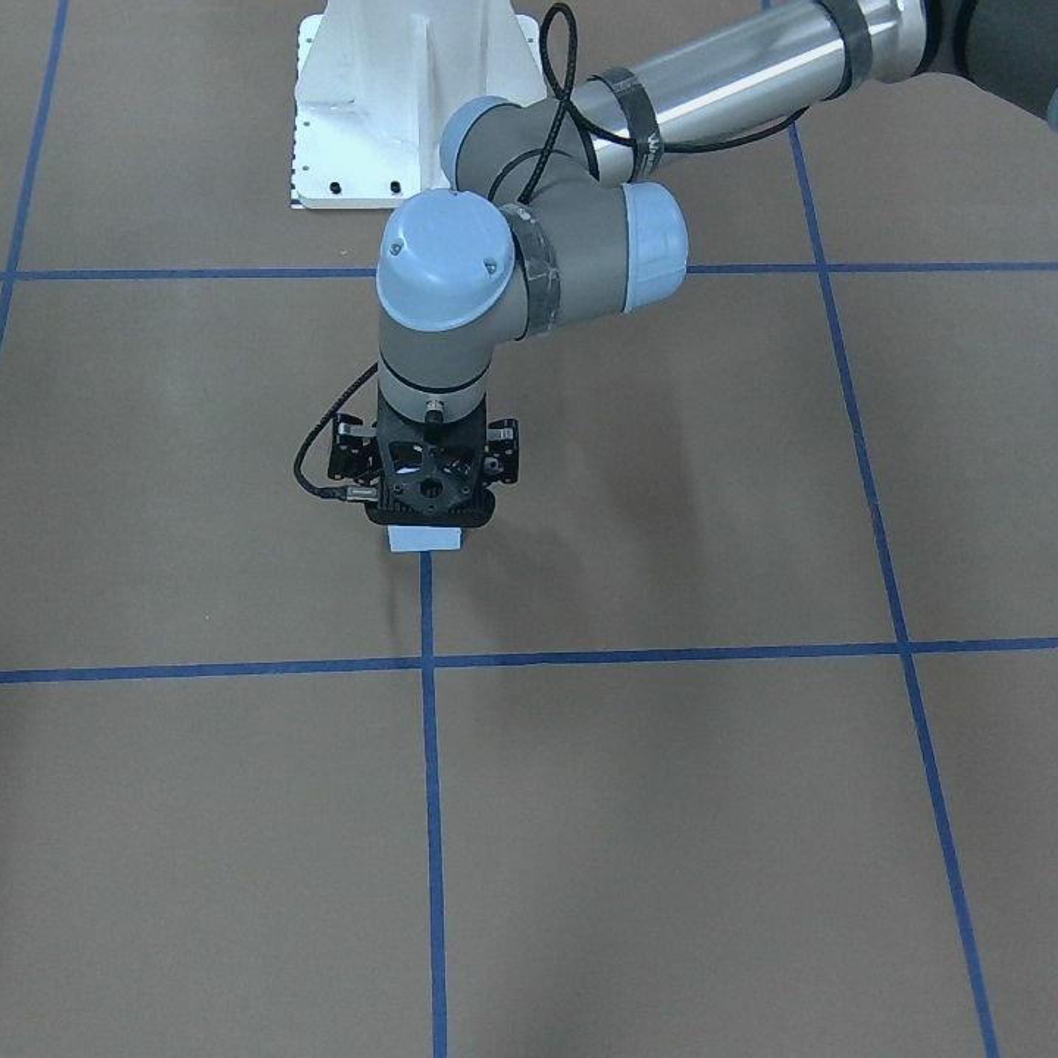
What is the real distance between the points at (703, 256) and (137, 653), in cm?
65.7
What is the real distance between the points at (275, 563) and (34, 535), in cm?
20.5
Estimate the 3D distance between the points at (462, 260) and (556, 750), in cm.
41.5
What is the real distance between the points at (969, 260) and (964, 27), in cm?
35.4
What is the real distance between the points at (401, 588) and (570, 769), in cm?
20.5
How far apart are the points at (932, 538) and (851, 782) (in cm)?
23.9
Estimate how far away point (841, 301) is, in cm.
100.9
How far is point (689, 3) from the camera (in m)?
1.177
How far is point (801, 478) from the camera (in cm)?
92.2
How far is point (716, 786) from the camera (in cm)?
80.6
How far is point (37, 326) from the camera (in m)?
0.944
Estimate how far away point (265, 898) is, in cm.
75.3
